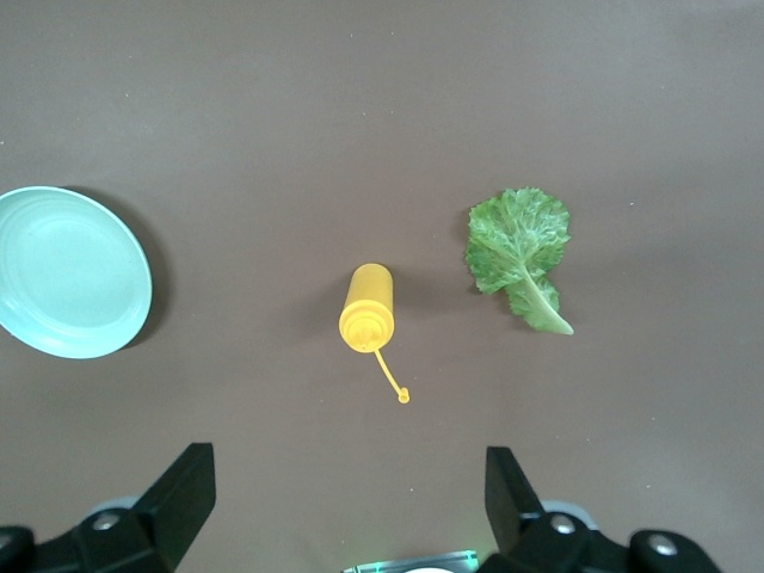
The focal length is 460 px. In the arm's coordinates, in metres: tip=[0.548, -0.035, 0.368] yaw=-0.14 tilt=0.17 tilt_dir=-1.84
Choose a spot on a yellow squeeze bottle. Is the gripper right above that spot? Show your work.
Yellow squeeze bottle: at (367, 308)
Going straight down, the gripper lands at: (378, 249)
Error right in the picture ≈ -0.007 m
Error up in the picture ≈ -0.023 m
Picture right, in the arm's axes = (cos(yaw), sin(yaw)) = (cos(-0.14), sin(-0.14)) = (0.990, -0.140)
Picture up, in the arm's axes = (-sin(yaw), cos(yaw)) = (0.140, 0.990)
Move = error right × picture right + error up × picture up = -0.007 × (0.990, -0.140) + (-0.023) × (0.140, 0.990) = (-0.010, -0.022) m
Goal = tip + move = (0.548, -0.035) + (-0.010, -0.022) = (0.538, -0.057) m
Length of the move = √((-0.010)² + (-0.022)²) = 0.024 m
Lined up (within 0.02 m)? 0.024 ≥ 0.02, so no
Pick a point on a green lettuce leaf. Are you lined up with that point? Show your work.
Green lettuce leaf: at (519, 250)
Going straight down, the gripper lands at: (378, 249)
Error right in the picture ≈ 0.151 m
Error up in the picture ≈ 0.002 m
Picture right, in the arm's axes = (cos(yaw), sin(yaw)) = (cos(-0.14), sin(-0.14)) = (0.990, -0.140)
Picture up, in the arm's axes = (-sin(yaw), cos(yaw)) = (0.140, 0.990)
Move = error right × picture right + error up × picture up = 0.151 × (0.990, -0.140) + 0.002 × (0.140, 0.990) = (0.150, -0.019) m
Goal = tip + move = (0.548, -0.035) + (0.150, -0.019) = (0.698, -0.054) m
Length of the move = √(0.150² + (-0.019)²) = 0.151 m
Lined up (within 0.02 m)? 0.151 ≥ 0.02, so no
